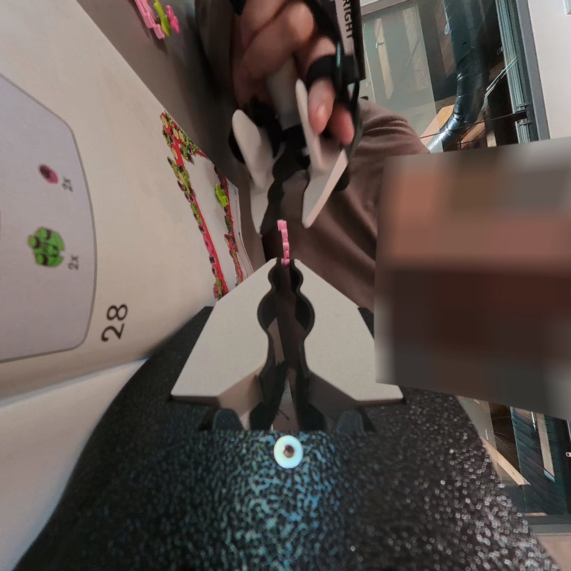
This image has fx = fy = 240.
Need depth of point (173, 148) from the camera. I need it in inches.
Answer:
4.9 inches
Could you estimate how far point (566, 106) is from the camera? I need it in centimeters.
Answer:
152.2 centimeters
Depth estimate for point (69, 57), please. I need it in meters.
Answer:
0.072 meters
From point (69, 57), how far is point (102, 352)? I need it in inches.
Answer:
3.5 inches
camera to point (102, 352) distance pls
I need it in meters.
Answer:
0.064 meters
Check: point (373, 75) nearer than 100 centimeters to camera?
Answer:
no
